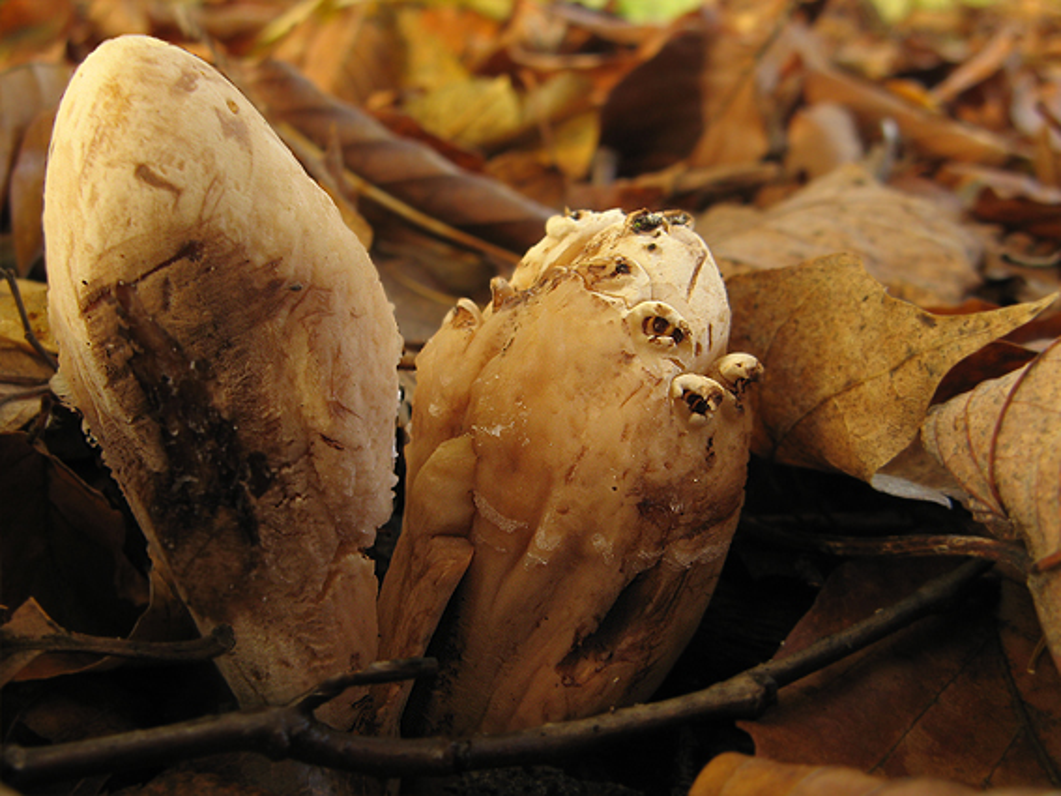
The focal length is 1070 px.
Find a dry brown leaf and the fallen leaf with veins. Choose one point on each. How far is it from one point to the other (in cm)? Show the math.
Dry brown leaf: at (395, 160), depth ≈ 20.1 cm
Fallen leaf with veins: at (846, 360), depth ≈ 14.0 cm
Offset in the image plane ≈ 7.8 cm
Depth offset = 20.1 − 14.0 = 6.1 cm
Straight-line distance = √(offset in the image plane² + depth offset²) = √(7.8² + 6.1²) = 9.9 cm
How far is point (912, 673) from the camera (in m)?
0.129
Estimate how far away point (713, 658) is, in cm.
14.5
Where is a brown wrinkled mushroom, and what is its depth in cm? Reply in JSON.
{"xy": [225, 362], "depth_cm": 10.6}
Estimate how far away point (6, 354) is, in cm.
14.0
